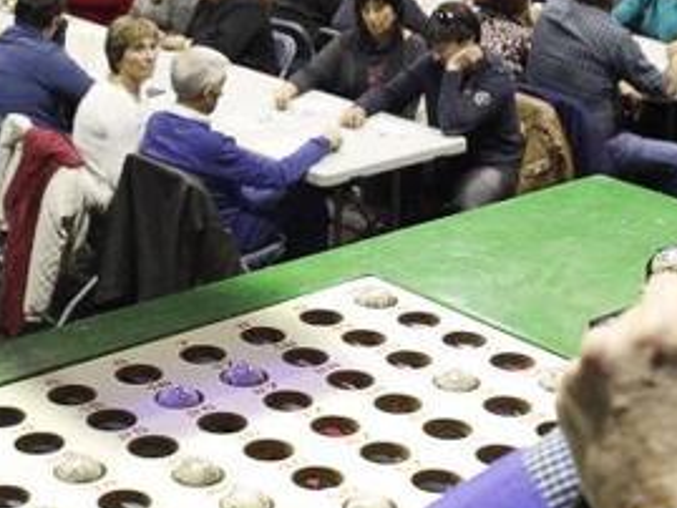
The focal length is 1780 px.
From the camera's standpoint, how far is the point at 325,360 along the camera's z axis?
8.02 feet

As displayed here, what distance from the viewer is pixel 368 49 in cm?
660

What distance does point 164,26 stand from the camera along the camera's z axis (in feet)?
24.5

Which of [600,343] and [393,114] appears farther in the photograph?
[393,114]

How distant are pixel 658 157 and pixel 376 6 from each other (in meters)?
1.15

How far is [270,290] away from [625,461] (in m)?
1.59

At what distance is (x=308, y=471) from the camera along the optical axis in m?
2.15

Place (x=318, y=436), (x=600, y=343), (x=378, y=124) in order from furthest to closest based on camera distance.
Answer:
(x=378, y=124) > (x=318, y=436) > (x=600, y=343)

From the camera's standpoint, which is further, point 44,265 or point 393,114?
point 393,114

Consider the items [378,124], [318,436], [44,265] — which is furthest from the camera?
[378,124]

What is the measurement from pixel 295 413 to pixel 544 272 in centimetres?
66

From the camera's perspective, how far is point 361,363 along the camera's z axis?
2444 millimetres

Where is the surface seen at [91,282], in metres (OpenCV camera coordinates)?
(-0.68, 0.08, 4.90)

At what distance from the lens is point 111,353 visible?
2440 millimetres

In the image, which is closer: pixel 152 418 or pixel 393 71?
pixel 152 418

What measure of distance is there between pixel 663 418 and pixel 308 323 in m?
1.48

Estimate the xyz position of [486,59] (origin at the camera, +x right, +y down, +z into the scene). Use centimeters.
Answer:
(51, -67, 613)

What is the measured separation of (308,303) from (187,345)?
25 cm

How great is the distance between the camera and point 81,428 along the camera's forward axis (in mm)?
2207

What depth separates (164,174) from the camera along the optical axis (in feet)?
14.9

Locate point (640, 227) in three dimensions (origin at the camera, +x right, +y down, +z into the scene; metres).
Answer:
(0.50, -0.05, 3.02)

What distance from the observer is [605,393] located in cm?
110

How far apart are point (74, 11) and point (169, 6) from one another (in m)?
0.80
